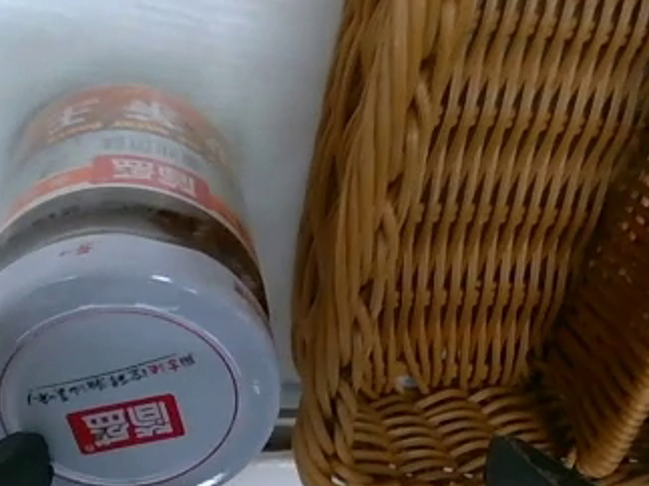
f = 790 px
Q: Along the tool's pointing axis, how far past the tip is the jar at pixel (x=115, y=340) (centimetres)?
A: around 1.0 cm
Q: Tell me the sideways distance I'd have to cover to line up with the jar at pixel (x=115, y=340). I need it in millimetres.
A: 26 mm left
